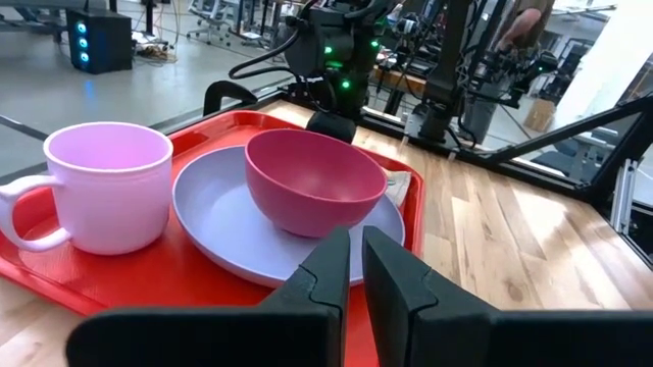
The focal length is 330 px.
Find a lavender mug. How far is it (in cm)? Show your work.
Pixel: (109, 157)
Endpoints: (84, 249), (87, 123)
Size in the image = sqrt((87 - 84)^2 + (249 - 123)^2) = 126 px
Real size: about 10.7 cm
Depth = focal length * real size / size in the image = 330 * 10.7 / 126 = 28.0 cm
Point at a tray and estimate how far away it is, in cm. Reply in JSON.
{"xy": [164, 275], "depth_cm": 28.1}
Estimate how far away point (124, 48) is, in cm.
311.6
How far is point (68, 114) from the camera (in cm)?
221.3
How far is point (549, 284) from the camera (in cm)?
41.6
